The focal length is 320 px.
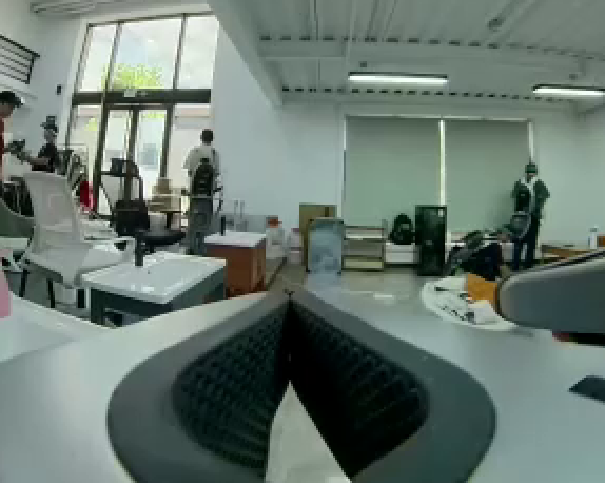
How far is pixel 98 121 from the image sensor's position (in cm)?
545.1

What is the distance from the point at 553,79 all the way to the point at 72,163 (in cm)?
829.3

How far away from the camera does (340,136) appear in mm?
5158

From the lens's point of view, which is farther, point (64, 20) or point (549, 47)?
point (64, 20)

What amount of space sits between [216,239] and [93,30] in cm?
653.0

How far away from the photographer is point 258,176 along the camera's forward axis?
528.0cm

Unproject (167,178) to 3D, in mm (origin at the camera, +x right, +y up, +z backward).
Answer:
(-2514, 1089, -5564)

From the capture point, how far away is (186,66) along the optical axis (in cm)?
532.5

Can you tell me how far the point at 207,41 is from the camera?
17.090 feet

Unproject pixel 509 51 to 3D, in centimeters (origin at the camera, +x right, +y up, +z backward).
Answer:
(258.6, 211.6, -303.1)

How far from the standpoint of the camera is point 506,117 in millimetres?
4981

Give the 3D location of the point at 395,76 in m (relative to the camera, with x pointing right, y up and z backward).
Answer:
(1.095, 1.812, -3.217)

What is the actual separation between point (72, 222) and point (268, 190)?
4058mm

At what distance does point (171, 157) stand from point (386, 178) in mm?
3974

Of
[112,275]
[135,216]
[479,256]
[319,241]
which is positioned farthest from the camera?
[319,241]

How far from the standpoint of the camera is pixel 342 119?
5.11 metres

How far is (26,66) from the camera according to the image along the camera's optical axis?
489.3 centimetres

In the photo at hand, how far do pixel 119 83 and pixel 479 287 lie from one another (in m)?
7.03

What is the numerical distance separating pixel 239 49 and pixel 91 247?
2.57m

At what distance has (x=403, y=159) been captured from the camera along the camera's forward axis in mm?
5241

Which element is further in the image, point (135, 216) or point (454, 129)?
point (454, 129)

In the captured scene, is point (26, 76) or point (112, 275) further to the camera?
point (26, 76)

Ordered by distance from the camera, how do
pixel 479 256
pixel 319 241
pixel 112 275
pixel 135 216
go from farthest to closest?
pixel 319 241, pixel 479 256, pixel 135 216, pixel 112 275
